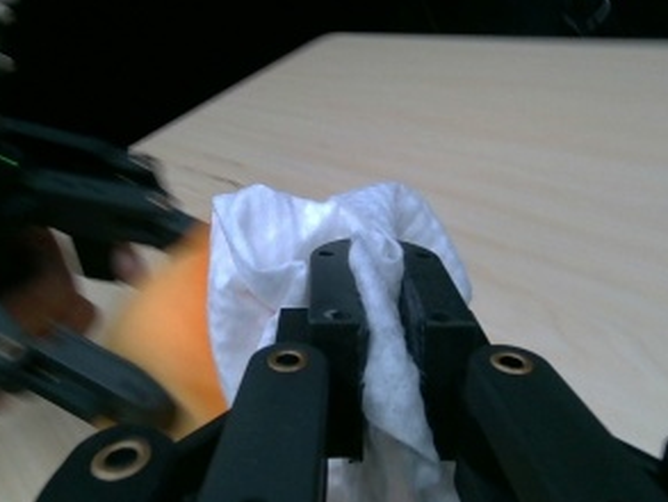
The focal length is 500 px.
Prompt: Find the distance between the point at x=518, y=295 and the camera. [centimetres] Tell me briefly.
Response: It's 26.5 centimeters away.

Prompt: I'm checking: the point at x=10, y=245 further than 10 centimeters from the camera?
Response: yep

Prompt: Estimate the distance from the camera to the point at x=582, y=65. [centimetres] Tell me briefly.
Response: Roughly 45.5 centimeters.

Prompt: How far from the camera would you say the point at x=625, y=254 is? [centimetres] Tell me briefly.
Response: 27.1 centimeters, roughly.

